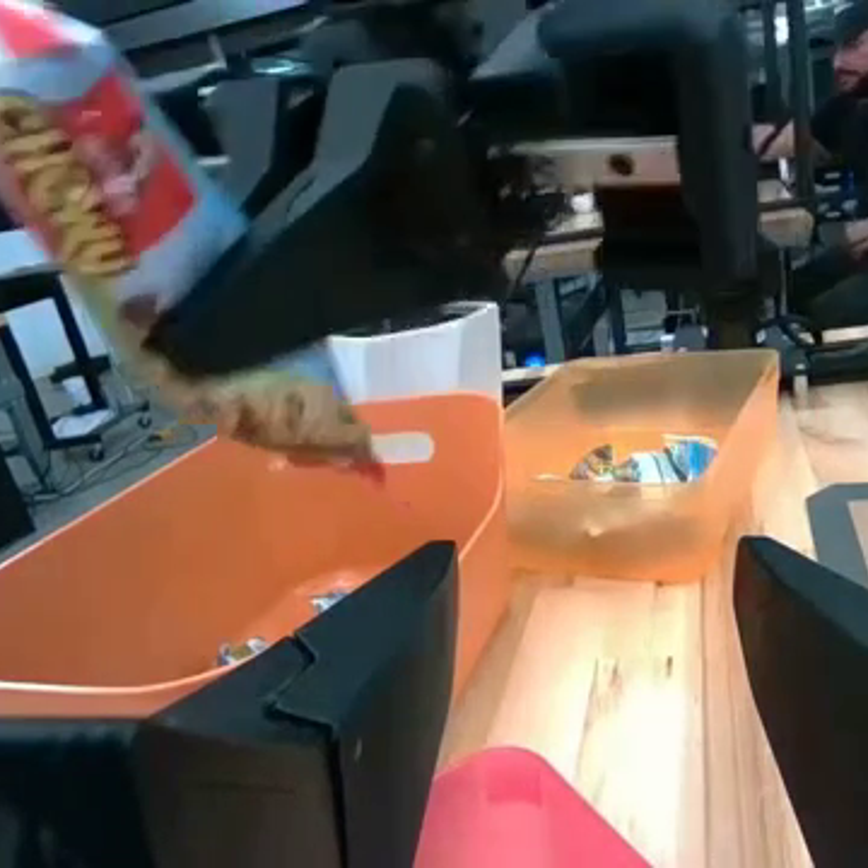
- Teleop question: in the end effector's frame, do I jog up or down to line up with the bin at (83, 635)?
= down
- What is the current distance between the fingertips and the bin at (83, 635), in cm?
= 35.4
